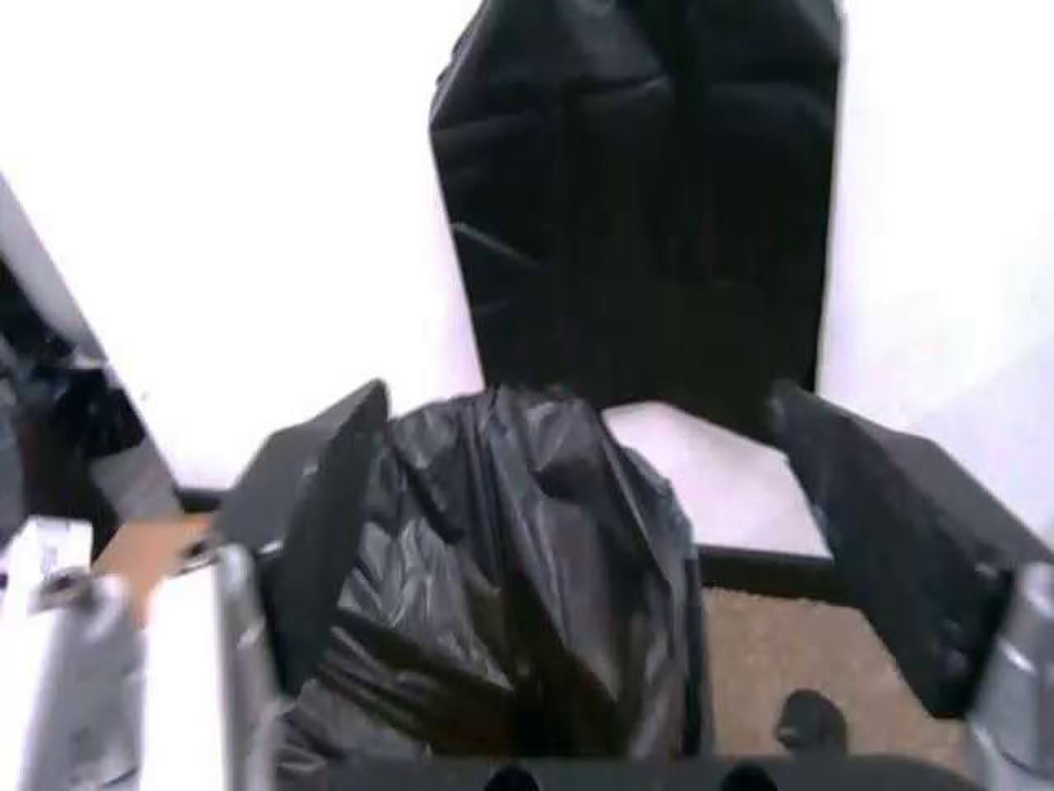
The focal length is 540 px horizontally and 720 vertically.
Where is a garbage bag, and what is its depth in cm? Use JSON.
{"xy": [634, 149], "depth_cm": 40.6}
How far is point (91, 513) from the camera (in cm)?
88.1
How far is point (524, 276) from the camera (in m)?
0.479
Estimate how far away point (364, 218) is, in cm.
54.6
